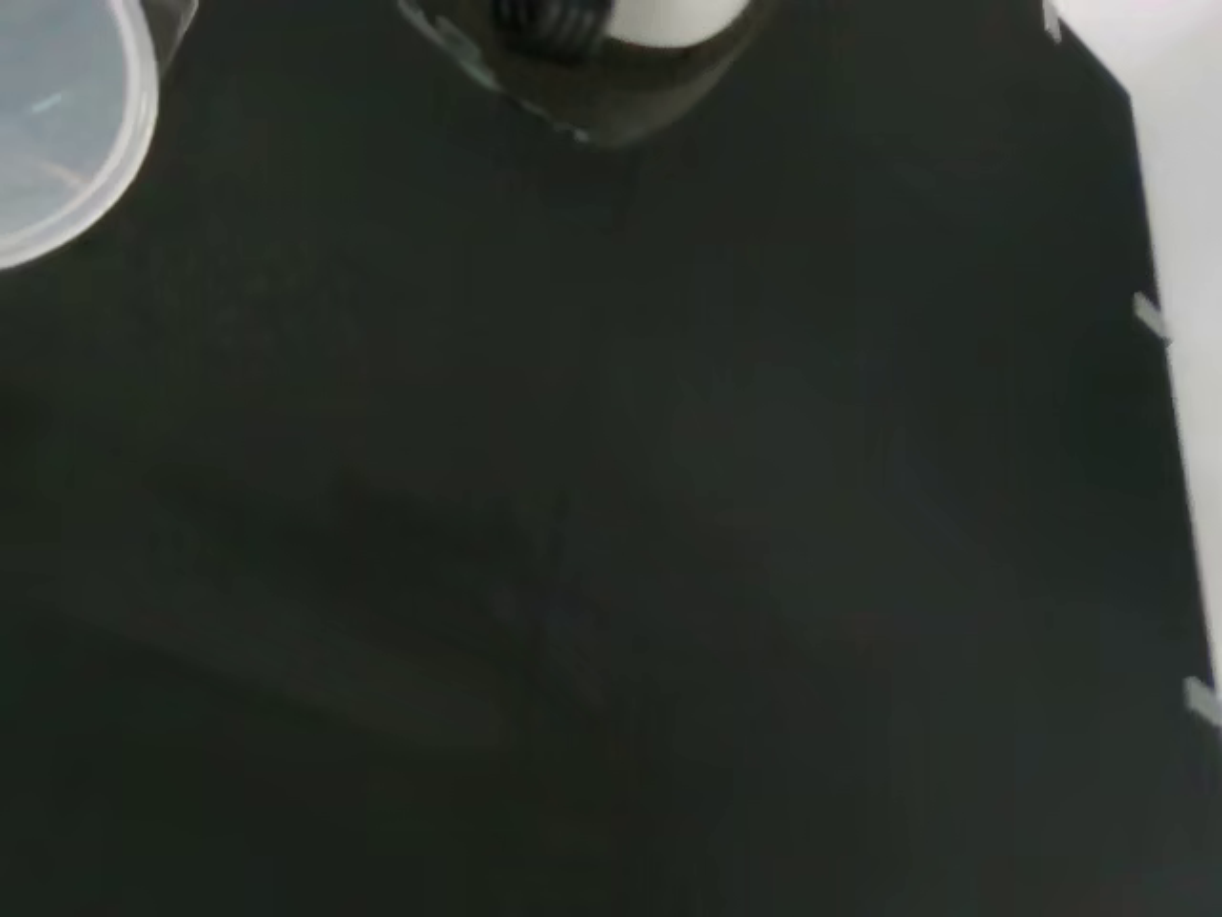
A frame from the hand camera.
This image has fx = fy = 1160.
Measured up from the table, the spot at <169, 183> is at 0.0 centimetres.
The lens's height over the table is 31.5 centimetres.
